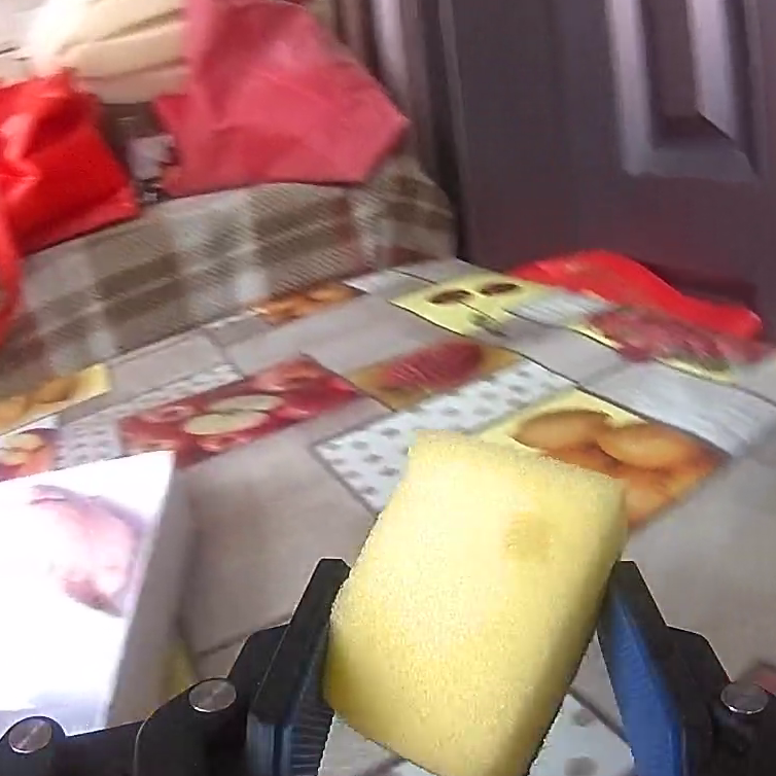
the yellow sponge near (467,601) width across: 0.04 meters.
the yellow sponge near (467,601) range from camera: 0.10 meters.
